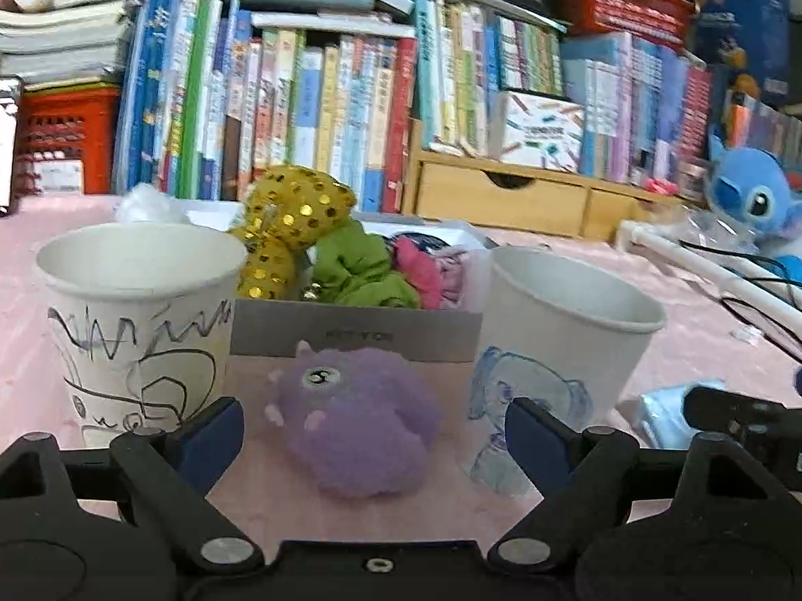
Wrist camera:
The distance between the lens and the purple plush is 18.0 cm.
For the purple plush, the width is 6.8 cm.
